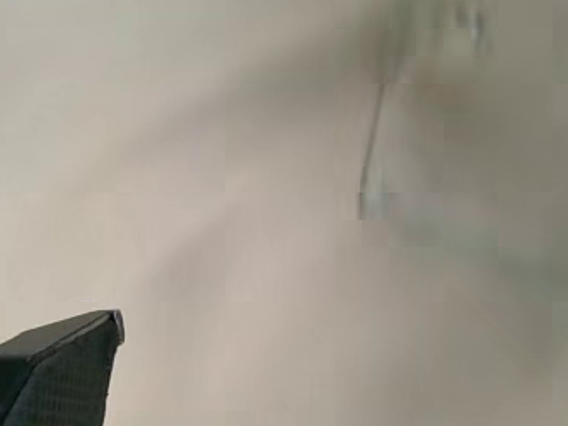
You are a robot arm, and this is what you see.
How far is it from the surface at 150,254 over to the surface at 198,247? 1.2 cm
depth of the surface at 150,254 16.0 cm
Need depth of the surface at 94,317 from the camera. 9.7 cm
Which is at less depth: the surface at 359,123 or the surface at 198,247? The surface at 198,247
